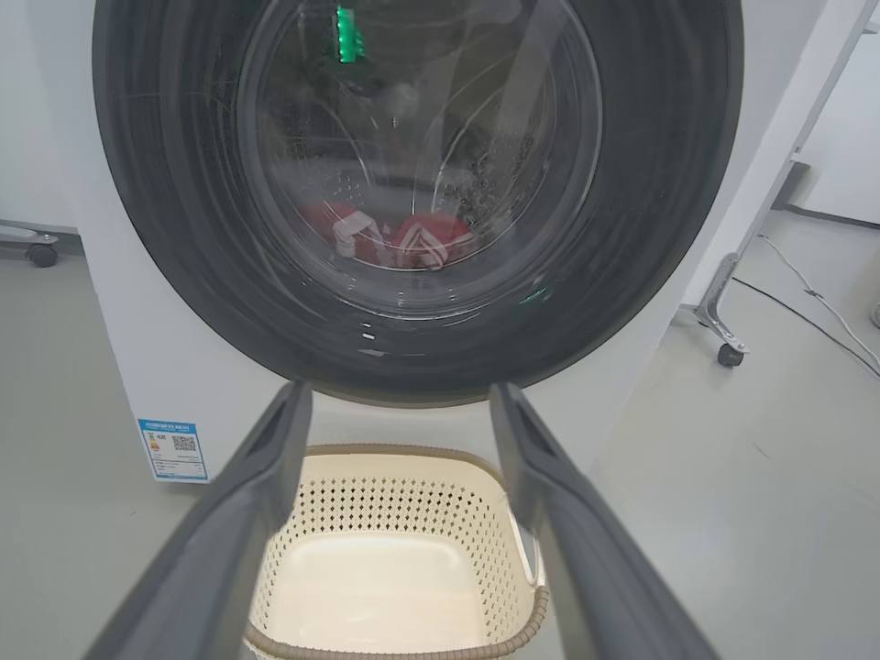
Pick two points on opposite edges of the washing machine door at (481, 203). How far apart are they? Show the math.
Actual size ≈ 45.4 cm
Endpoints: (123, 203), (711, 203)
Apparent size = 711 - 123 = 588 px
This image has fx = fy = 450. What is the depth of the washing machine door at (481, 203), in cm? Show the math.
Distance = focal length × actual size / apparent size = 450 × 45.4 / 588 = 34.7 cm
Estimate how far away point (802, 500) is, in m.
0.748
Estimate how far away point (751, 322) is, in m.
1.328
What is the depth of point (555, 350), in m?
0.418
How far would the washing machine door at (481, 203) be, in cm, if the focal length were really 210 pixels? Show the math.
Distance = focal length × actual size / apparent size = 210 × 45.4 / 588 = 16.2 cm
